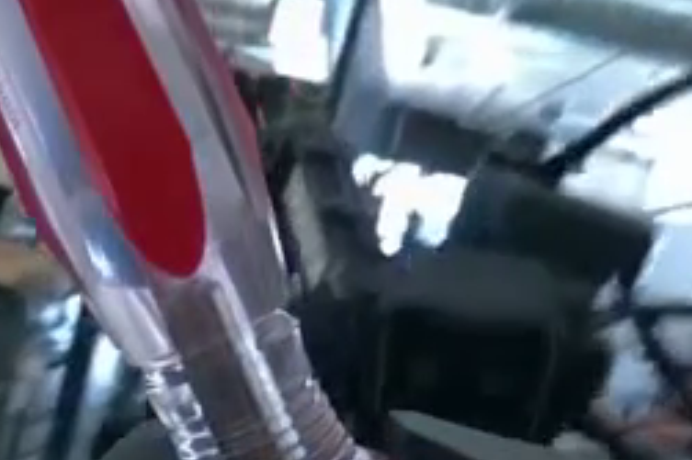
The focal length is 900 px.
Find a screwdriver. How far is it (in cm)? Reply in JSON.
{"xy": [97, 70], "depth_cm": 9.3}
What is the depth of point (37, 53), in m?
0.092
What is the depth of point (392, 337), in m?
0.241
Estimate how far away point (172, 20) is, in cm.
9.6
